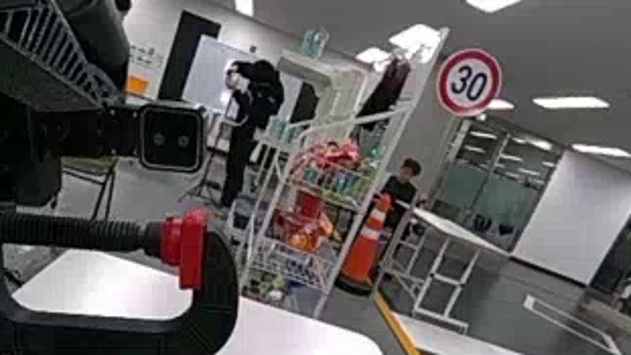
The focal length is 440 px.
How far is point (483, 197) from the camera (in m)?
6.225
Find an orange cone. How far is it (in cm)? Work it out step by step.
Position in the image: (354, 278)
Edges: (351, 291), (390, 202)
Size in pixels = √((390 - 351)² + (291 - 202)²) = 97 px
Real size ≈ 75.2 cm
Depth = focal length · real size / size in pixels = 440 · 75.2 / 97 = 341.1 cm
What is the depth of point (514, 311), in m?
4.737
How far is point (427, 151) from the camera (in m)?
5.946
